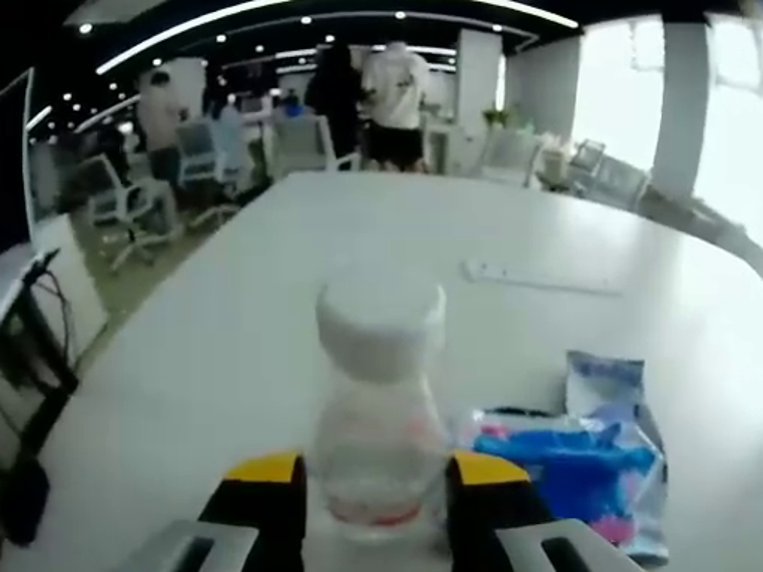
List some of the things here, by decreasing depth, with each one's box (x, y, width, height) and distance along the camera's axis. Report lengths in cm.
green potted plant: [482, 108, 27, 20]; 272.8 cm
white office chair: [176, 118, 70, 111]; 196.2 cm
white office chair: [270, 115, 90, 64]; 191.8 cm
white office chair: [578, 155, 72, 57]; 178.8 cm
white office chair: [479, 125, 63, 62]; 173.6 cm
white power strip: [461, 258, 160, 39]; 43.3 cm
blue plastic snack bag: [460, 352, 209, 213]; 14.0 cm

